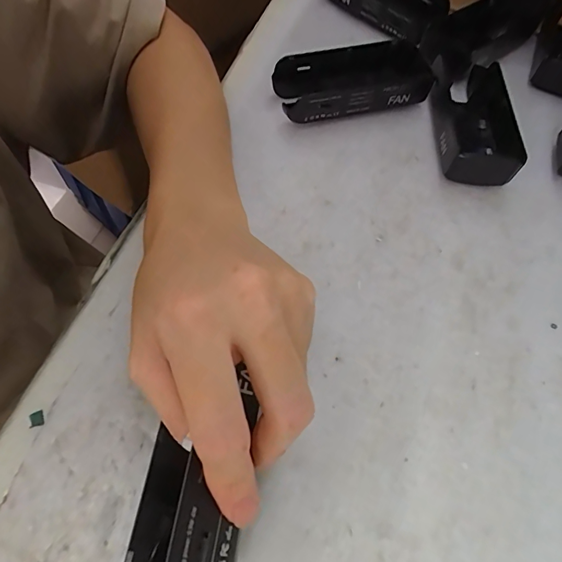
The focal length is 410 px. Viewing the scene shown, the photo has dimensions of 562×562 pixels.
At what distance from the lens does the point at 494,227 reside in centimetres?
26.0

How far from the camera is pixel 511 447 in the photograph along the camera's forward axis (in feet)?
0.624

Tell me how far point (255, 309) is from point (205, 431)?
0.038 meters

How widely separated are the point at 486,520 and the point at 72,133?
323 millimetres

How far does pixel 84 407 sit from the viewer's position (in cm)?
18.7

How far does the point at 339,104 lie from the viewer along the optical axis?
0.284 m

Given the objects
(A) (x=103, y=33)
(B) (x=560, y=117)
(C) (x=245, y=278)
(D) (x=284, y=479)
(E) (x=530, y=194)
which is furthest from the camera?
(B) (x=560, y=117)

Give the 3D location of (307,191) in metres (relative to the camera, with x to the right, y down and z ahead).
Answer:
(0.017, -0.057, 0.262)

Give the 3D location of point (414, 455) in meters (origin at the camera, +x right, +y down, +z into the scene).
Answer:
(0.060, 0.078, 0.185)

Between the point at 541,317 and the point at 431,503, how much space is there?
120 mm

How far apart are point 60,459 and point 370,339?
15.4 centimetres

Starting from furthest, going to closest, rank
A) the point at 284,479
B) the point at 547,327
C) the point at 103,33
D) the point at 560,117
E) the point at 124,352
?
the point at 560,117, the point at 103,33, the point at 547,327, the point at 124,352, the point at 284,479

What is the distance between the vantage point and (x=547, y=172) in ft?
0.934

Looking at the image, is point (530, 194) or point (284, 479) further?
point (530, 194)

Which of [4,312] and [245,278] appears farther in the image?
[4,312]

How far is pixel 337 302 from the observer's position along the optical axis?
0.738 ft

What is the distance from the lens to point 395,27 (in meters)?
0.338

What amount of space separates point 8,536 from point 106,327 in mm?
94

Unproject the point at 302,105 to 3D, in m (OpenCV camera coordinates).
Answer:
(0.015, -0.119, 0.278)

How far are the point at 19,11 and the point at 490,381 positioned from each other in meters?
0.304

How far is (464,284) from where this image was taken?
0.236 metres

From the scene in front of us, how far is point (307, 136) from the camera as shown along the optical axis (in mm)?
283
